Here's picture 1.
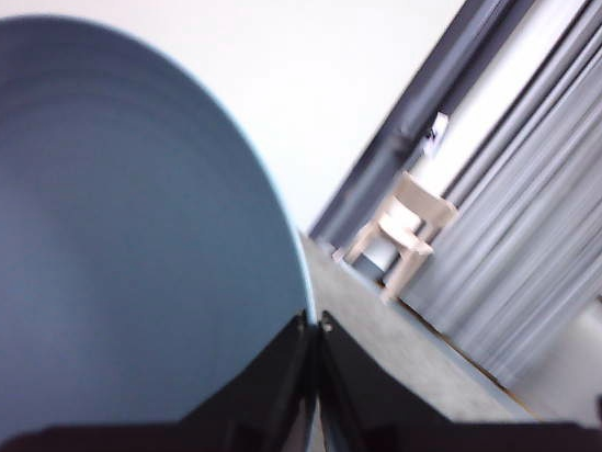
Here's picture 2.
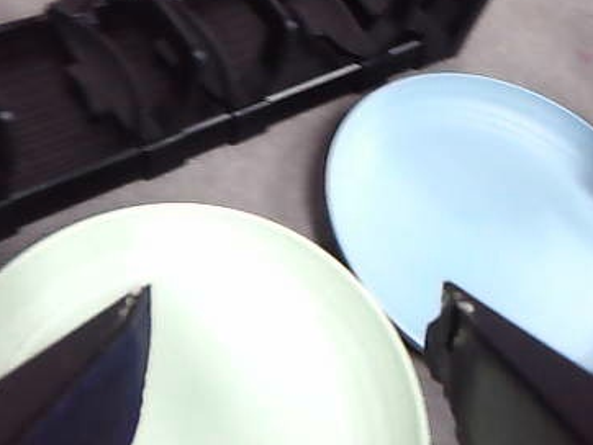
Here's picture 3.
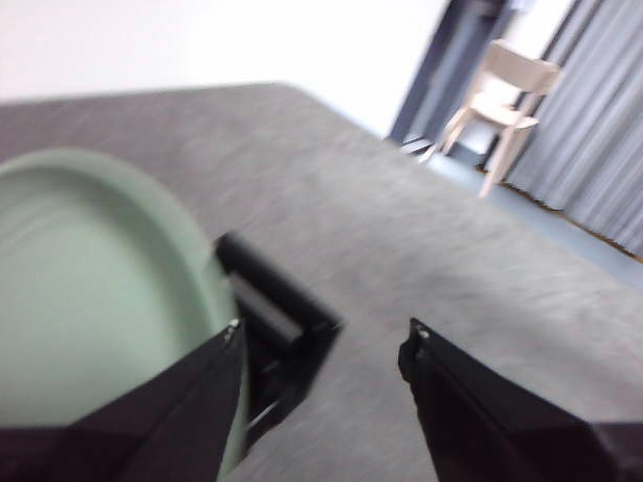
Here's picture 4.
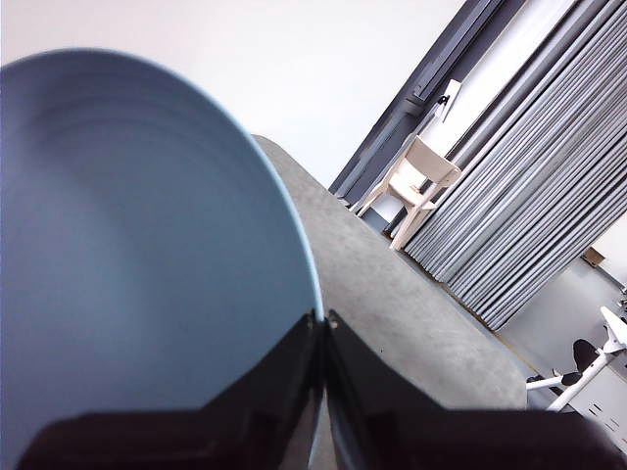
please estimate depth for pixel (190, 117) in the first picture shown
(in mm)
around 164 millimeters
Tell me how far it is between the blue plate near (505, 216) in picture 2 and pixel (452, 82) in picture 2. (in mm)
around 92 millimeters
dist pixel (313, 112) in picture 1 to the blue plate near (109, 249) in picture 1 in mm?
around 1074 millimeters
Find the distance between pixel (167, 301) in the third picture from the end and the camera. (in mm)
around 351 millimeters
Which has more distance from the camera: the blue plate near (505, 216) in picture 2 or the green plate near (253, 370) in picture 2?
the blue plate
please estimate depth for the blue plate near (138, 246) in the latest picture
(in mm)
around 175 millimeters
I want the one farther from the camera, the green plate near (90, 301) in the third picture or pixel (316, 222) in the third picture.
pixel (316, 222) in the third picture
